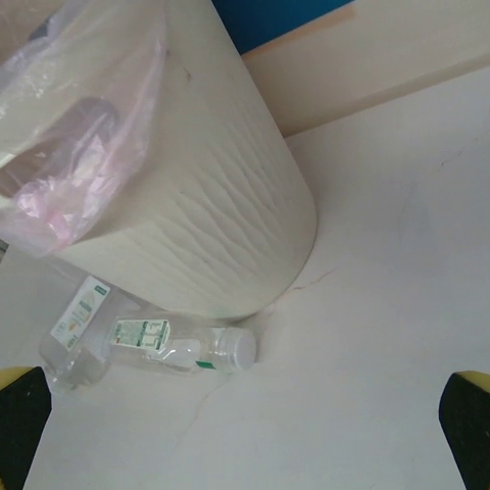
How far must the end effector travel sideways and vertically to aim directly at the thin bag @ [47, 153]? Tell me briefly.
Go 10.5 centimetres to the left and 2.0 centimetres up.

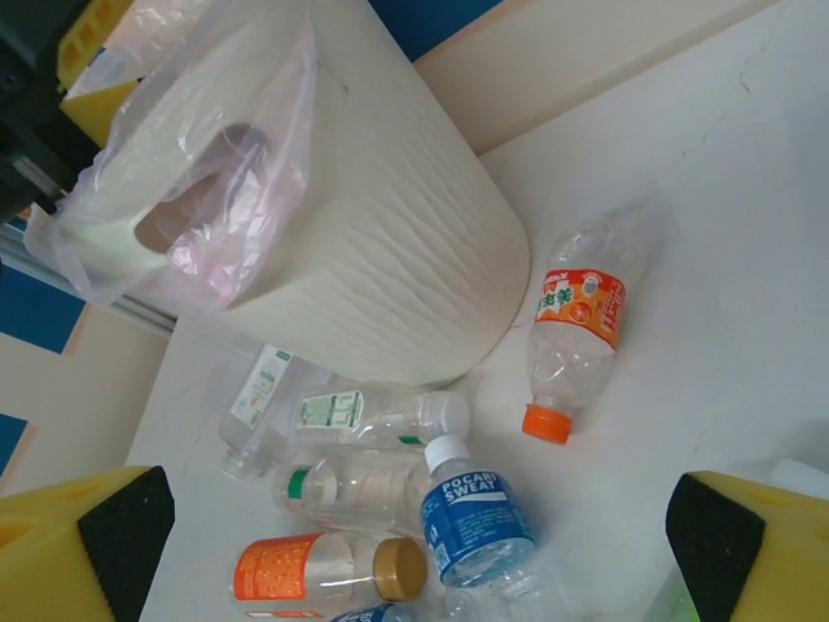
How far must the end effector travel sideways and vertically to aim directly at the blue-labelled bottle @ [477, 511]? Tell me briefly.
Go 3.6 centimetres to the right and 16.9 centimetres down.

